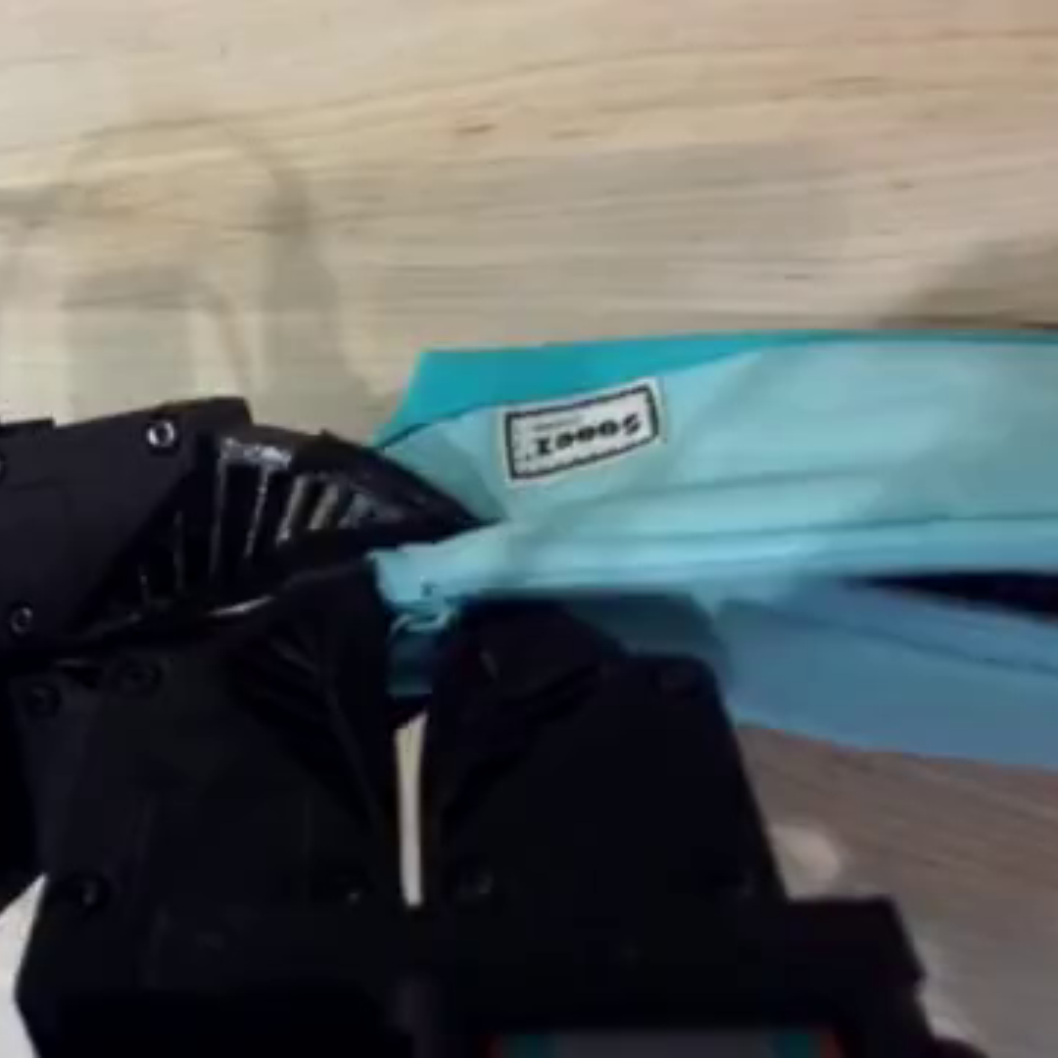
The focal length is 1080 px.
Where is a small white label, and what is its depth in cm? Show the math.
Pixel: (583, 442)
Endpoints: (501, 448), (659, 416)
Size in pixels = √((659 − 501)² + (448 − 416)²) = 161 px
Physical size ≈ 3.1 cm
Distance from the camera = focal length × physical size / size in pixels = 1080 × 3.1 / 161 = 20.8 cm
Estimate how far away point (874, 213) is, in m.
0.271
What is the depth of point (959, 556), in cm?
18.4
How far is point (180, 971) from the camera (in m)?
0.100
